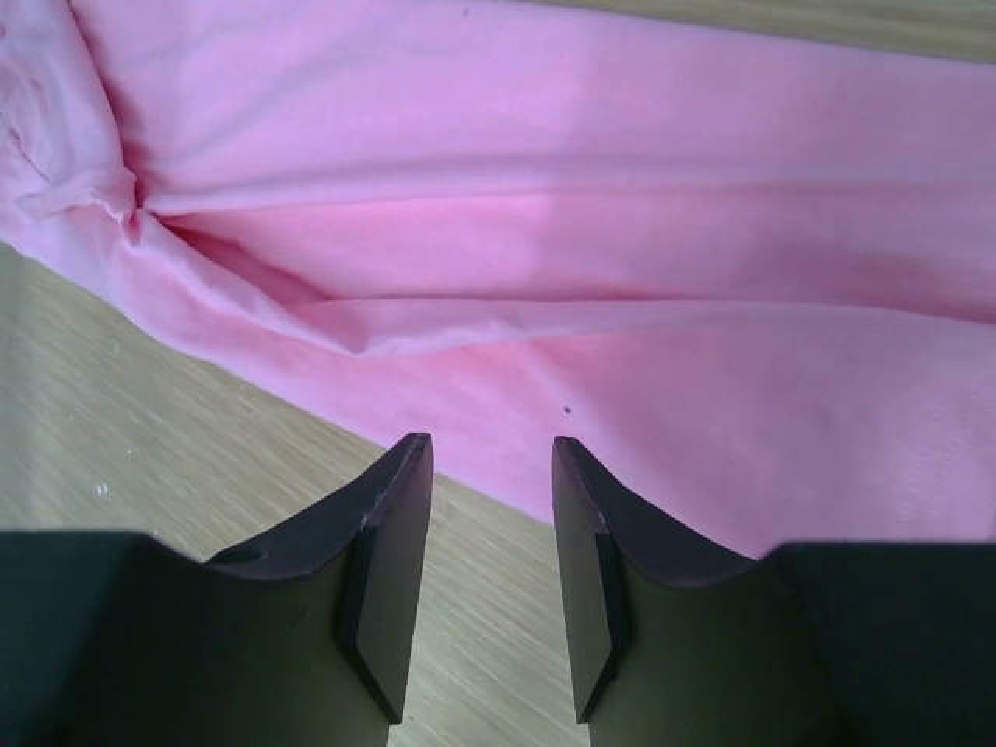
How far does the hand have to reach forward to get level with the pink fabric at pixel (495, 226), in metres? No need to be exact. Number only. 0.12
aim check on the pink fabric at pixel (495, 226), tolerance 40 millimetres Yes.
